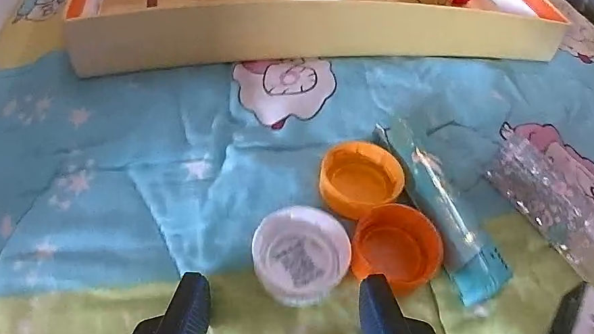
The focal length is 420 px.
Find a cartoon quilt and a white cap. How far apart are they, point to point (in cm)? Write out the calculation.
Cartoon quilt: at (107, 186), depth ≈ 14.6 cm
White cap: at (301, 254), depth ≈ 13.0 cm
Offset across the image ≈ 7.4 cm
Depth offset = 14.6 - 13.0 = 1.6 cm
Distance = √(offset across the image² + depth offset²) = √(7.4² + 1.6²) = 7.6 cm
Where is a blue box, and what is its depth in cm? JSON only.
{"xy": [451, 220], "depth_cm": 14.2}
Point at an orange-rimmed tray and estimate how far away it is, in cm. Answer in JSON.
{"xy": [309, 38], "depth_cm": 19.5}
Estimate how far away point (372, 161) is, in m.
0.155
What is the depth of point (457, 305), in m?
0.133
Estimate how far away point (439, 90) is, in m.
0.203
